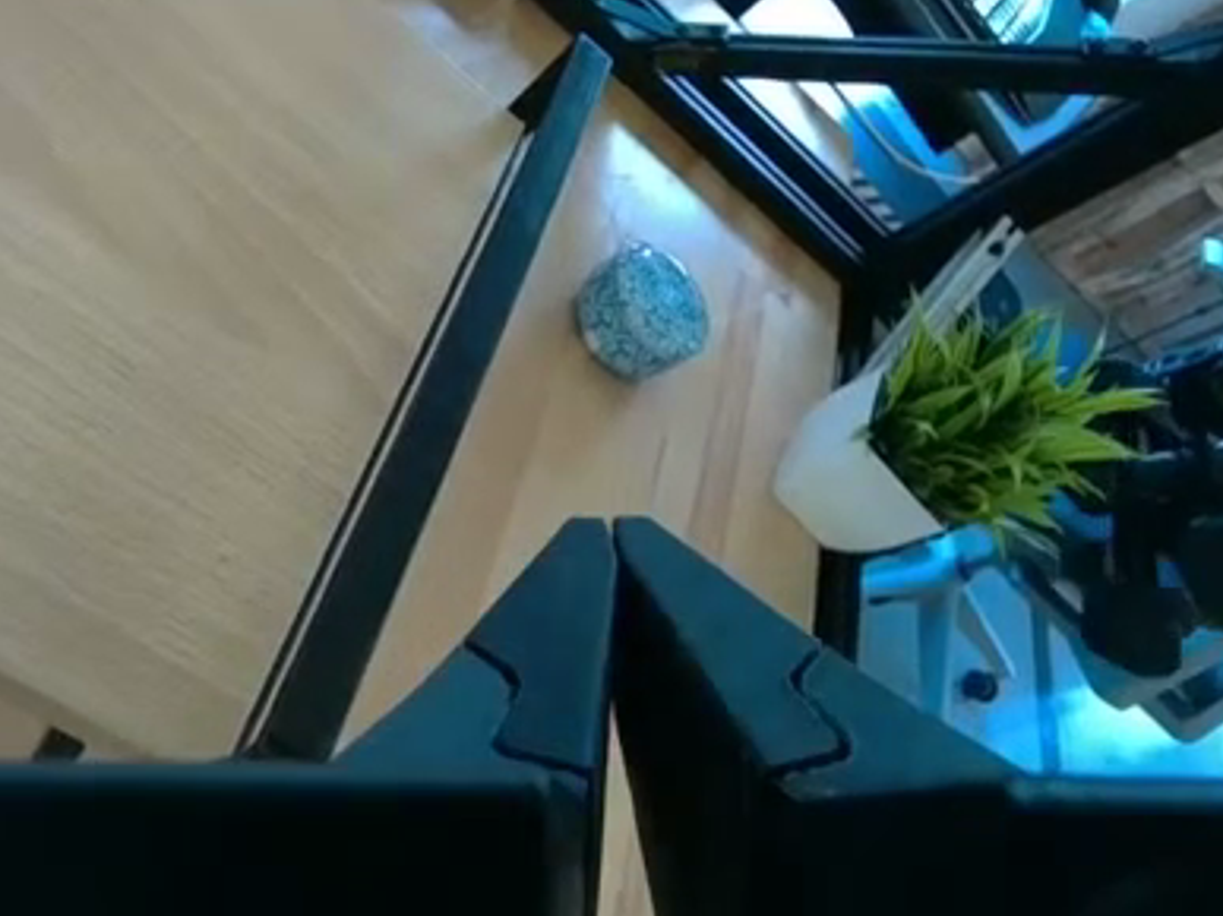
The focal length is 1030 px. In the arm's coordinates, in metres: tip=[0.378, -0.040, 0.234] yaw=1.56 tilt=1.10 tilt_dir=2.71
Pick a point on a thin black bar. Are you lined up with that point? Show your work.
Thin black bar: at (327, 645)
Going straight down, the gripper lands at: (324, 697)
Error right in the picture ≈ 0.000 m
Error up in the picture ≈ 0.007 m
Picture right, in the arm's axes = (cos(yaw), sin(yaw)) = (cos(1.56), sin(1.56)) = (0.011, 1.000)
Picture up, in the arm's axes = (-sin(yaw), cos(yaw)) = (-1.000, 0.011)
Move = error right × picture right + error up × picture up = 0.000 × (0.011, 1.000) + 0.007 × (-1.000, 0.011) = (-0.007, 0.000) m
New position = tip + move = (0.378, -0.040) + (-0.007, 0.000) = (0.371, -0.040) m
Distance to move = √((-0.007)² + 0.000²) = 0.007 m
Lined up (within 0.02 m)? 0.007 < 0.02, so yes
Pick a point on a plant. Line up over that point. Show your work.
Plant: at (987, 440)
Going straight down, the gripper lands at: (324, 697)
Error right in the picture ≈ 0.346 m
Error up in the picture ≈ 0.195 m
Picture right, in the arm's axes = (cos(yaw), sin(yaw)) = (cos(1.56), sin(1.56)) = (0.011, 1.000)
Picture up, in the arm's axes = (-sin(yaw), cos(yaw)) = (-1.000, 0.011)
Move = error right × picture right + error up × picture up = 0.346 × (0.011, 1.000) + 0.195 × (-1.000, 0.011) = (-0.191, 0.348) m
New position = tip + move = (0.378, -0.040) + (-0.191, 0.348) = (0.187, 0.308) m
Distance to move = √((-0.191)² + 0.348²) = 0.397 m
Lined up before moving (within 0.02 m)? 0.397 ≥ 0.02, so no
